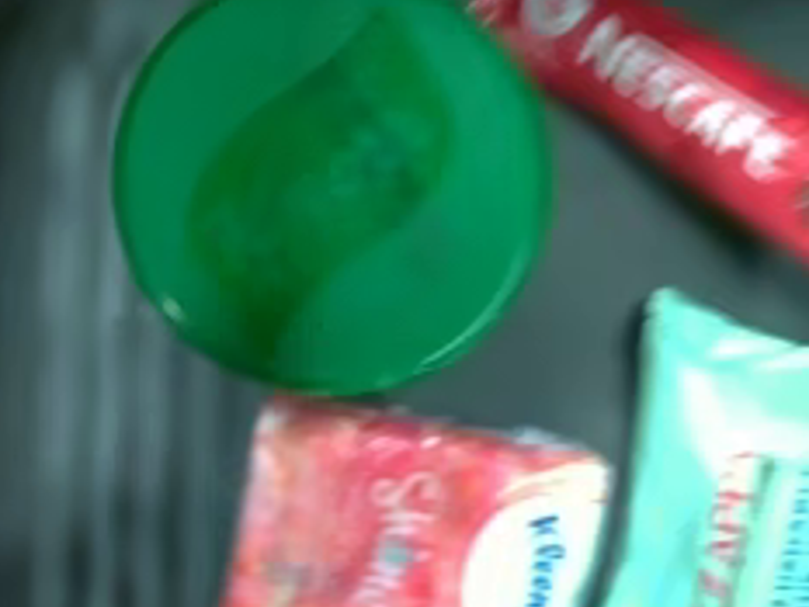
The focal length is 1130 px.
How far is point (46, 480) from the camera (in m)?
0.251
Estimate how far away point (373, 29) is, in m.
0.173
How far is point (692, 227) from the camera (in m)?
0.251
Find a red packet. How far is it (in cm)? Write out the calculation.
Pixel: (418, 539)
Edges: (242, 521), (583, 586)
Apparent span = √((583 − 242)² + (586 − 521)²) = 347 px
Physical span ≈ 7.3 cm
Distance = focal length × physical span / apparent span = 1130 × 7.3 / 347 = 23.8 cm
